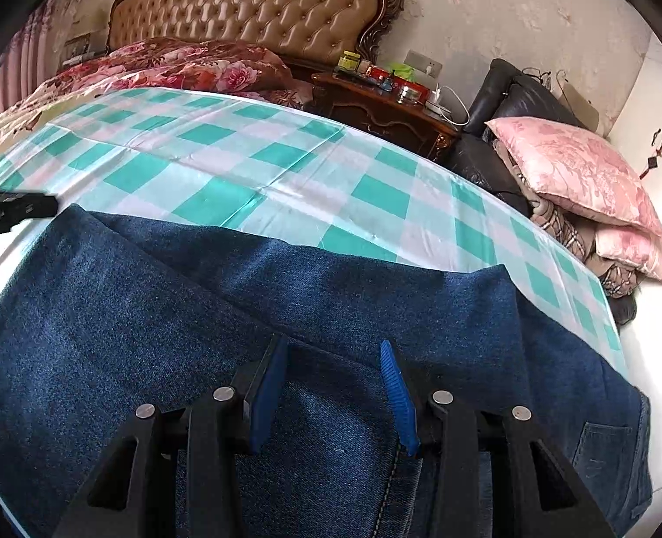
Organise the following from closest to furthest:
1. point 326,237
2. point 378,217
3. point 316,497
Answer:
point 316,497 → point 326,237 → point 378,217

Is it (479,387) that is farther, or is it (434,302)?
(434,302)

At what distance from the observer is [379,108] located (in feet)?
2.79

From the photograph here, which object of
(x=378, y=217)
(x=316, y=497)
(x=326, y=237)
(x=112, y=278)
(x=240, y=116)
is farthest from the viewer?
(x=240, y=116)

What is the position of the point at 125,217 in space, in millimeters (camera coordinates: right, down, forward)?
(-145, -38, 146)

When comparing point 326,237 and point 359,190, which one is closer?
point 326,237

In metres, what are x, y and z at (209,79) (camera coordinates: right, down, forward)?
(-0.389, -0.611, 0.640)

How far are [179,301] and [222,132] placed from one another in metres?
0.26

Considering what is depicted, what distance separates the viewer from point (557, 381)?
14.3 cm

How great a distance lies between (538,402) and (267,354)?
182mm

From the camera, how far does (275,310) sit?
0.439 ft

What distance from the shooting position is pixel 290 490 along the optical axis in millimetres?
80

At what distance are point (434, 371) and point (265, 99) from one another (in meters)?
0.97

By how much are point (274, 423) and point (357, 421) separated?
3.6 centimetres

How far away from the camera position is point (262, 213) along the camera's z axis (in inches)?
7.91

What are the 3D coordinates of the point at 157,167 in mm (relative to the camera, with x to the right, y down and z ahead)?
(-172, -103, 214)

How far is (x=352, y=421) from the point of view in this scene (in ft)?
0.34

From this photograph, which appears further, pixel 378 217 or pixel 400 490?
pixel 378 217

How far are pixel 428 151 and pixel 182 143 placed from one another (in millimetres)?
906

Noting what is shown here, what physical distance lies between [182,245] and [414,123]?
0.97 meters

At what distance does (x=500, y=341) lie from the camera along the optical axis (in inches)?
5.85

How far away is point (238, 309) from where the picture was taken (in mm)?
130

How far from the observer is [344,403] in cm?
10.7
